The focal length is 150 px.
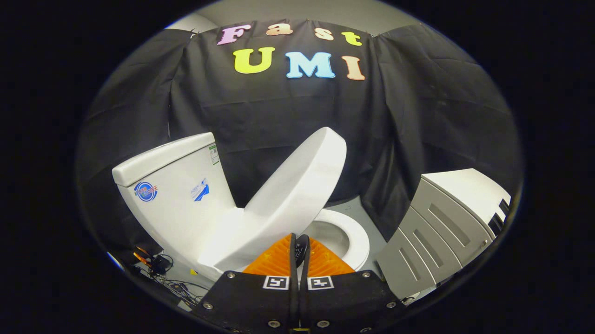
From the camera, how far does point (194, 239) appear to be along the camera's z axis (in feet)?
0.863

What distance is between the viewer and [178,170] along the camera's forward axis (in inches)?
9.72

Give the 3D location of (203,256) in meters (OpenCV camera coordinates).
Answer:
(-0.248, 0.241, 0.267)

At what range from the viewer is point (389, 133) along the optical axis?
0.959 m

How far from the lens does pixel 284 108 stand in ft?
2.983

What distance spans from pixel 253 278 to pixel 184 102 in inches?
49.89

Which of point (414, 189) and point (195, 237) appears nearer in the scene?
point (195, 237)

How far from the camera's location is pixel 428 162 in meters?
0.717

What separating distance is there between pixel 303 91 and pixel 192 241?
1.072 m

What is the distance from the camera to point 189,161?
0.285 metres

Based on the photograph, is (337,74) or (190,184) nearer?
(190,184)

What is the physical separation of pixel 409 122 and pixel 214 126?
4.332ft

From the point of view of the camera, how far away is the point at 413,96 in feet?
2.296

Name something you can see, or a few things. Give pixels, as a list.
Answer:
- toilet lid [297, 185]
- grey cabinet [446, 222]
- seat ring [360, 243]

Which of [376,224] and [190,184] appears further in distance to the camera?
[376,224]

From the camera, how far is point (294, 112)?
0.925 meters

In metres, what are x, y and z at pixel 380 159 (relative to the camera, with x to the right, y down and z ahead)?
(0.598, -0.122, 1.055)

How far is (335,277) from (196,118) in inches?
46.93
